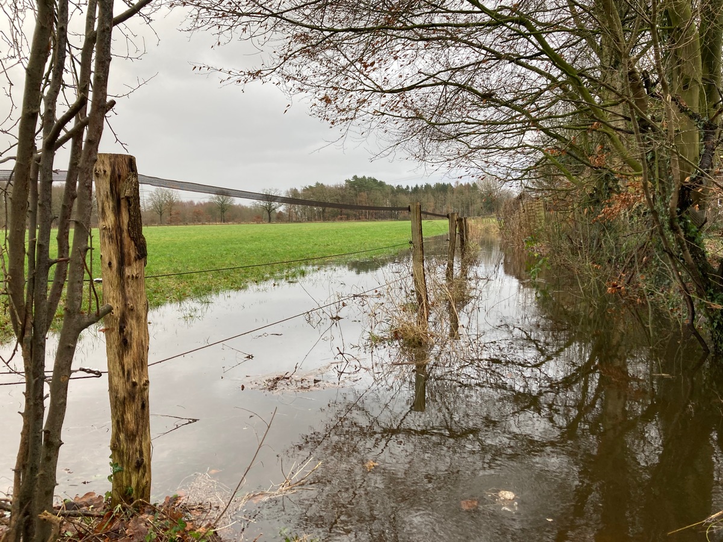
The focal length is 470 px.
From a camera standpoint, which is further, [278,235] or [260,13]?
[278,235]

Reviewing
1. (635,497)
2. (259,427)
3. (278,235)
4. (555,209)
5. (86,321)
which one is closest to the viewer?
(86,321)

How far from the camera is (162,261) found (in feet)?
59.0

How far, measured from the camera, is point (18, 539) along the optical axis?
1.81 meters

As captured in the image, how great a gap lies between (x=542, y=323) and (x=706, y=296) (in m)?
2.81

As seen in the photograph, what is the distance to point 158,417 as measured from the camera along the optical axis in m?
4.43

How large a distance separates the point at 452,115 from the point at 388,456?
5.85 meters

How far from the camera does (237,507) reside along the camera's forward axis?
9.79ft

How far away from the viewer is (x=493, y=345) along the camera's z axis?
6.72 meters

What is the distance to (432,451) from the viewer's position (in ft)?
12.3

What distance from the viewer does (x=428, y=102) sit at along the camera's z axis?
7.50m

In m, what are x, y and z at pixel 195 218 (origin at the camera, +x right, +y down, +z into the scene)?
(-5.55, -1.74, 15.74)

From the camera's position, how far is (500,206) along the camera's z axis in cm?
2788

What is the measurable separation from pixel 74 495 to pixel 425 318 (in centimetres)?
476

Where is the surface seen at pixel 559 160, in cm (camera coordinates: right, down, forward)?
(466, -260, 1109)

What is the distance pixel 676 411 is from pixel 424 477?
9.23 ft

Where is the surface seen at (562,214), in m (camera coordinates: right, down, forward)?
(5.41, -1.53, 12.69)

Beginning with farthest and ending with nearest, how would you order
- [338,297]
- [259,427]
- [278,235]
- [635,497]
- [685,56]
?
[278,235], [338,297], [685,56], [259,427], [635,497]

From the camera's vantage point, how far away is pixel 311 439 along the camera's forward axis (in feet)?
13.0

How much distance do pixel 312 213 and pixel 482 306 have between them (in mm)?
4425

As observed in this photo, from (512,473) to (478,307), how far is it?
5884 mm

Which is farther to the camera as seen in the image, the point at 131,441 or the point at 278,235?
the point at 278,235

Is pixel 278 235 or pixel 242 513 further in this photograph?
pixel 278 235
